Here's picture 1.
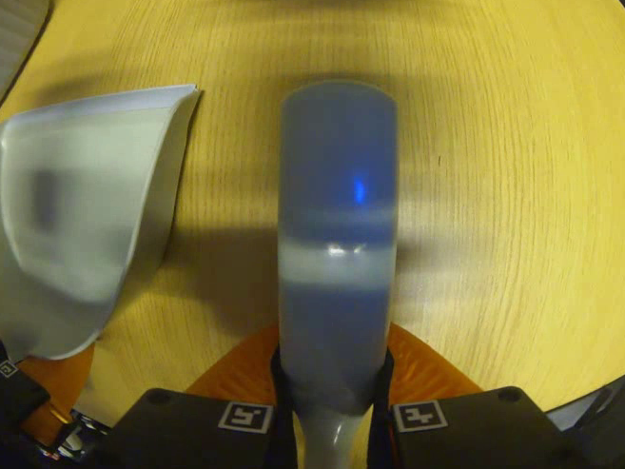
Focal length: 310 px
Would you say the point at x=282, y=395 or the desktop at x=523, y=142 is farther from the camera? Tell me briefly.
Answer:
The farther one is the desktop at x=523, y=142.
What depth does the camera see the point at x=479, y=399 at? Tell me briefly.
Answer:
I'd estimate 7.0 centimeters.
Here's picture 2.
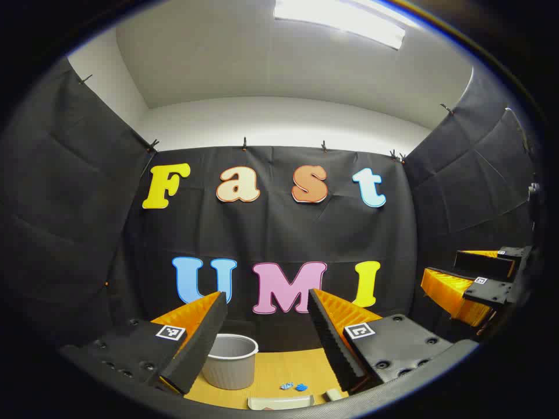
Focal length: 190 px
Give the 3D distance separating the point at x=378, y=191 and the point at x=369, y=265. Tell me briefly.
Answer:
Roughly 54.2 centimeters.
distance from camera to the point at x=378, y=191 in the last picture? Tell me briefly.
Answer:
It's 109.4 centimeters away.
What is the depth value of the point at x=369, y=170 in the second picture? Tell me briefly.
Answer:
Its depth is about 117.4 centimeters.
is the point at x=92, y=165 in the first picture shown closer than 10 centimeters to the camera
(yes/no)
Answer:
No
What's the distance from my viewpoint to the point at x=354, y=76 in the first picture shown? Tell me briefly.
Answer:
13.2 centimeters, roughly.
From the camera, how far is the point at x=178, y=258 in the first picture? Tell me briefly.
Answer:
15.6 centimeters.
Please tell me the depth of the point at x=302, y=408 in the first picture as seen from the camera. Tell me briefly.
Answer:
I'd say 10.4 centimeters.
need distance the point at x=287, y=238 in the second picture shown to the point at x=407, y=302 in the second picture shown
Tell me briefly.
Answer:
Somewhere around 88.2 centimeters.
